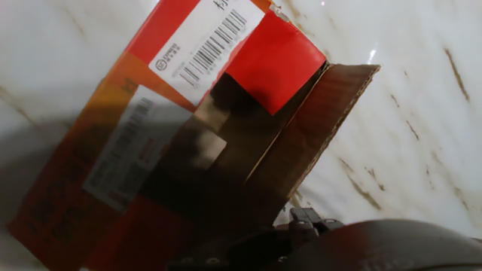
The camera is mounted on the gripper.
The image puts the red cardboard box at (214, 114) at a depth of 38.2 centimeters.
